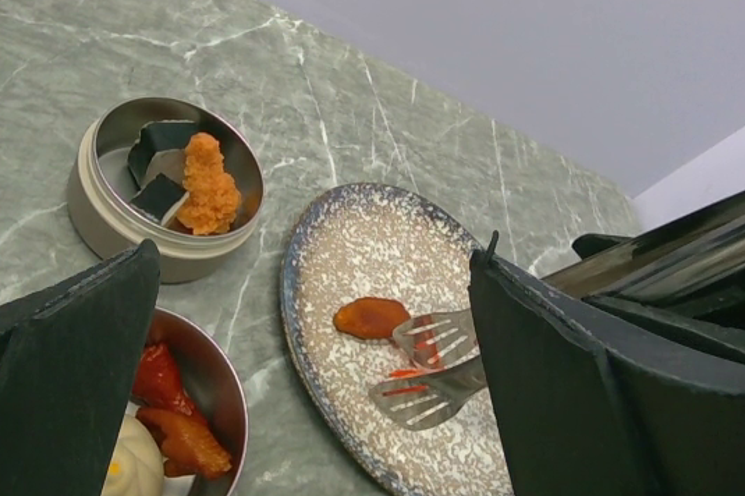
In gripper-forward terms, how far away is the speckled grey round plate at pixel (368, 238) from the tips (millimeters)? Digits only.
185

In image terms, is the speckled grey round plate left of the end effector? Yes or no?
no

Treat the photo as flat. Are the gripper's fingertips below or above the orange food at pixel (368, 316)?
above

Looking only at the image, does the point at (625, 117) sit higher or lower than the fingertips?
higher

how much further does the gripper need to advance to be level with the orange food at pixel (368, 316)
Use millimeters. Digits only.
100

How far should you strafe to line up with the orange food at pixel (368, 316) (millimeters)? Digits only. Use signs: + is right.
30

